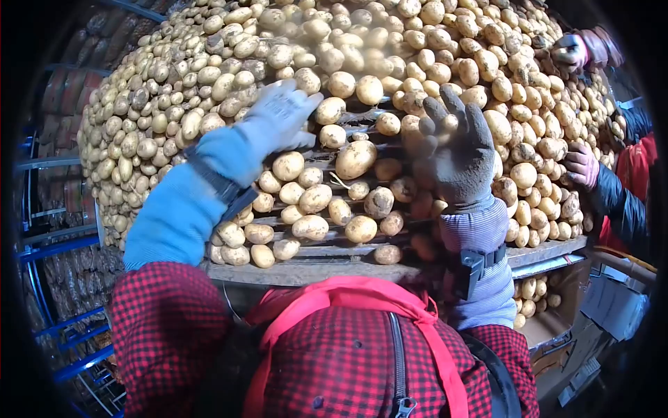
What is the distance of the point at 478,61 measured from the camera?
0.243m

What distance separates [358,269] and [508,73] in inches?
20.35

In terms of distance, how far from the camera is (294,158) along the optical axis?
1.172 ft

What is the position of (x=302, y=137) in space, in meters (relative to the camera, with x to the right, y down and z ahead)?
(-0.058, -0.124, 0.331)

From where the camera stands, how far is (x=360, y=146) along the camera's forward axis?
0.324 metres

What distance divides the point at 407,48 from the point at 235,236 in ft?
1.583

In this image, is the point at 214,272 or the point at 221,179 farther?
the point at 214,272

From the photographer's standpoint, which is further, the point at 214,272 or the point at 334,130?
the point at 214,272

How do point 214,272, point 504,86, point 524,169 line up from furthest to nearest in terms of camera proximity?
point 214,272, point 524,169, point 504,86

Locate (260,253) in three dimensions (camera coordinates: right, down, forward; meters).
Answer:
(-0.145, 0.074, 0.377)

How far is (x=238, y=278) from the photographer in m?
0.380

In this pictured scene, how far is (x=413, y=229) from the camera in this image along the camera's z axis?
0.373m

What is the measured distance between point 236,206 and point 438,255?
33.6 cm

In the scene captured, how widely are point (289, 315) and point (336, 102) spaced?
31.9 cm

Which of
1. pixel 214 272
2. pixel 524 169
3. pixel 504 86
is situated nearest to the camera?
pixel 504 86

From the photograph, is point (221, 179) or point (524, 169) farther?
point (524, 169)

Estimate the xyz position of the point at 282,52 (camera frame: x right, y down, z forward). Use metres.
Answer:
(-0.103, -0.301, 0.307)

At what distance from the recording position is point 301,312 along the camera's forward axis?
187 mm

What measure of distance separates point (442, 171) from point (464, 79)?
0.689ft

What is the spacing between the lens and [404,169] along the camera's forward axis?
33.7 cm

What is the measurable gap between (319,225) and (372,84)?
0.261m

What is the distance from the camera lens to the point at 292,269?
373 millimetres

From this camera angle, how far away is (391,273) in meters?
0.332
